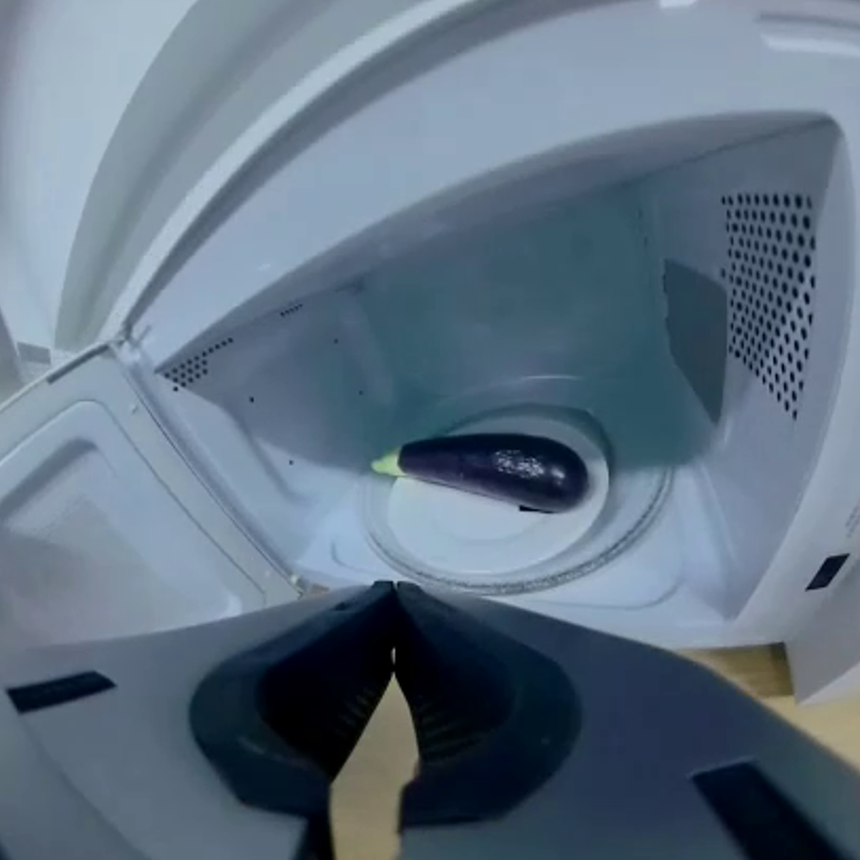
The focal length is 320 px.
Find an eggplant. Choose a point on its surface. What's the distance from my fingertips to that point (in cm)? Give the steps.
Where the fingertips would meet: pixel (373, 573), depth ≈ 10.7 cm
Eggplant: pixel (493, 470), depth ≈ 19.9 cm
Forward = object depth - fingertip depth = 19.9 - 10.7 = 9.2 cm
Right of the fingertips ≈ 7.1 cm
Down from the fingertips ≈ -2.3 cm
Distance = sqrt(forward^2 + right^2 + down^2) = sqrt(9.2^2 + 7.1^2 + (-2.3)^2) = 11.8 cm
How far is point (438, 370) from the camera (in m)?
0.374
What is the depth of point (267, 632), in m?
0.069
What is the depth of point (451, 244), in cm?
26.8
